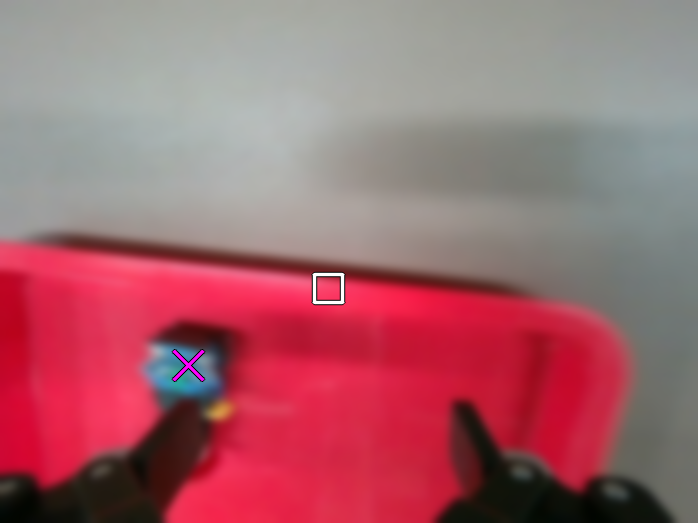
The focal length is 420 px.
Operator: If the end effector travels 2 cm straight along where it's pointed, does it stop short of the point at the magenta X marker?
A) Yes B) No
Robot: A
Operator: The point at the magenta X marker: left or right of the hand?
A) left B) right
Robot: A
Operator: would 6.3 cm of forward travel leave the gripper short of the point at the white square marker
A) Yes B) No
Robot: B
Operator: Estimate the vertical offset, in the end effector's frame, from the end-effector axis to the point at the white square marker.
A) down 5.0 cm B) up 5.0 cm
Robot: B
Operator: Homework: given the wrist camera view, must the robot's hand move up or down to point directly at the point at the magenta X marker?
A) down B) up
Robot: B
